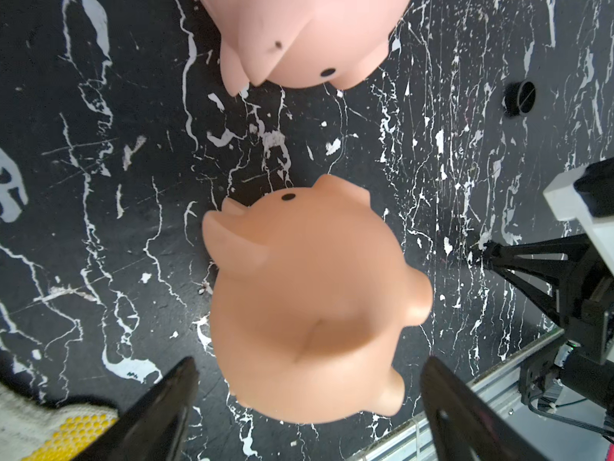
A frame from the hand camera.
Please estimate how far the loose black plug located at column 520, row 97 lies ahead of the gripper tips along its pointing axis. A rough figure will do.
0.23 m more.
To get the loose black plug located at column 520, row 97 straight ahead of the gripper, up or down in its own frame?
It's up in the gripper's frame.
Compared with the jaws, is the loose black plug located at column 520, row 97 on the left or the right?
Looks like right.
